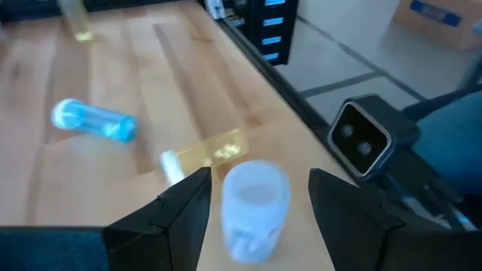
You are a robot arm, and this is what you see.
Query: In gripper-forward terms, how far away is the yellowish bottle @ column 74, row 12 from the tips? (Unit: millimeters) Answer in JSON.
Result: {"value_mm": 238}
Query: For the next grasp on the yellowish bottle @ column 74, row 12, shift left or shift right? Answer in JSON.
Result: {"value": "left"}
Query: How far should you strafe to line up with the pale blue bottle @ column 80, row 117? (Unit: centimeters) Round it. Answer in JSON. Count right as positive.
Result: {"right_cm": -15}
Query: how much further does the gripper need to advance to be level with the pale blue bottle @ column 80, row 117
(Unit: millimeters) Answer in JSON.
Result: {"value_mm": 100}
